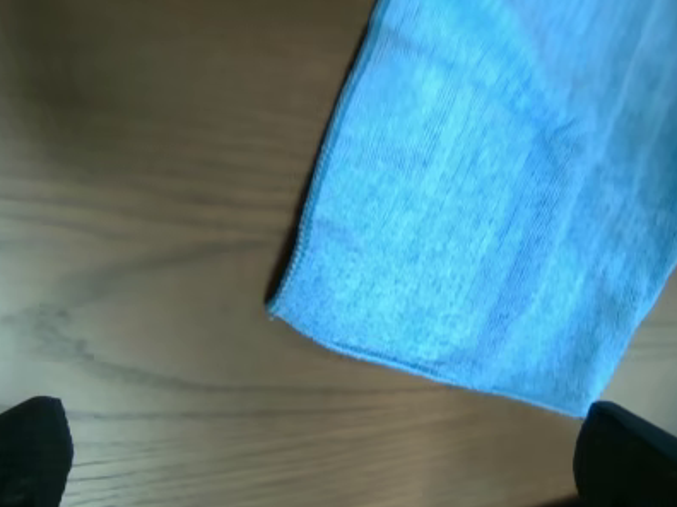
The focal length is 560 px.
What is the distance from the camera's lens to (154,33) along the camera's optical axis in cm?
20.4

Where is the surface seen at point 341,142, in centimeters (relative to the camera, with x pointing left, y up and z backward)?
(-0.1, 5.1, -25.6)

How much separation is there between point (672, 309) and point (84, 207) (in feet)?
1.40

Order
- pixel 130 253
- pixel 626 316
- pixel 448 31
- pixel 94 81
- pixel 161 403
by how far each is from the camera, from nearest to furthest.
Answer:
pixel 94 81, pixel 130 253, pixel 161 403, pixel 448 31, pixel 626 316

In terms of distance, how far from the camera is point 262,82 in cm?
23.0

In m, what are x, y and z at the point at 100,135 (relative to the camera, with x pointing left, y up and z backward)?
(0.090, 0.045, -0.205)

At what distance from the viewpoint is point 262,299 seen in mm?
259

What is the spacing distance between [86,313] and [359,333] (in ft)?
0.44

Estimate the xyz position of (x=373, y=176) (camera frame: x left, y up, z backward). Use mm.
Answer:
(-17, 38, -270)

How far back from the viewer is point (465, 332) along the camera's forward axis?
12.97 inches

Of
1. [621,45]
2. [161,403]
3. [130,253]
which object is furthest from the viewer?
[621,45]

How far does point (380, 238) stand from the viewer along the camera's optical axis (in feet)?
0.93

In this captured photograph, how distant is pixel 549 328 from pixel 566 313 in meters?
0.02

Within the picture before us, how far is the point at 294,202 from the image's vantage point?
0.831 feet

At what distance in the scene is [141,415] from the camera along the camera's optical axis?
0.24 metres

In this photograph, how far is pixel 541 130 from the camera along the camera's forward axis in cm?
31.7

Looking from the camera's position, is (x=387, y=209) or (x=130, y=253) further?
(x=387, y=209)

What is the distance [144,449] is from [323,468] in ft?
0.33

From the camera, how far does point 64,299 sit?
215 mm

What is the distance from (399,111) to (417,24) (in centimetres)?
4.1

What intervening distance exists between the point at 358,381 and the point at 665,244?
0.26 meters

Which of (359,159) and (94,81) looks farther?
(359,159)

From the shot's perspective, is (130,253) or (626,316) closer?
(130,253)
